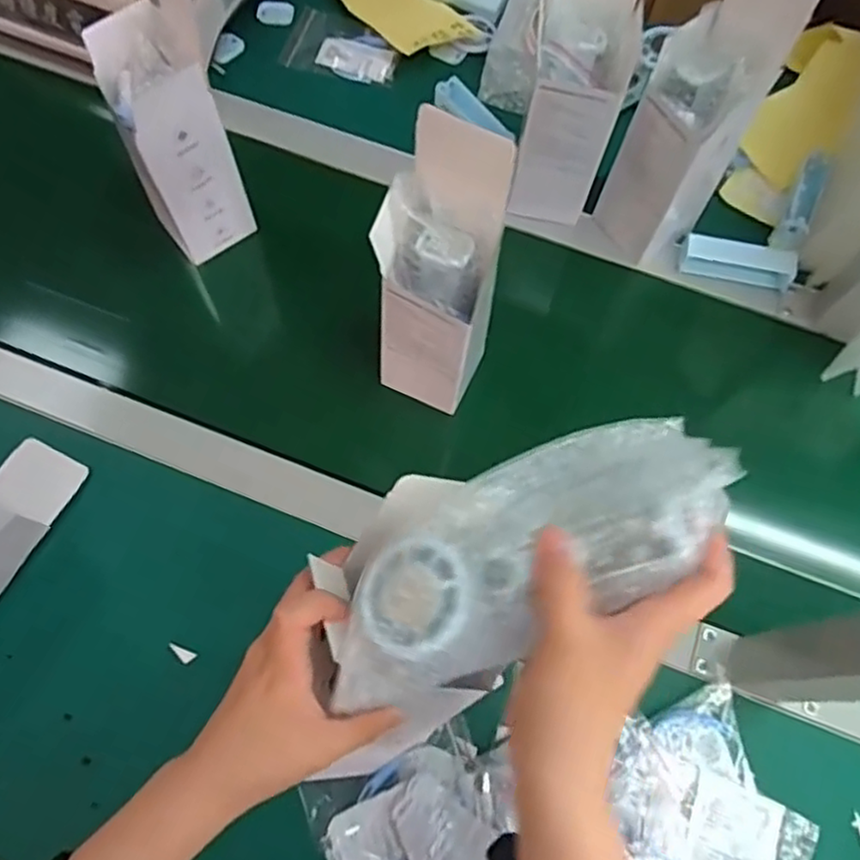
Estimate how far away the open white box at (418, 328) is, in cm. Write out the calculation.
Endpoints: (455, 116), (412, 397)
Physical span ≈ 21.4 cm
Span in pixels = sqrt((455 - 412)^2 + (397 - 116)^2) = 284 px
Focal length ≈ 690 px
Distance = focal length * physical span / span in pixels = 690 * 21.4 / 284 = 52.0 cm
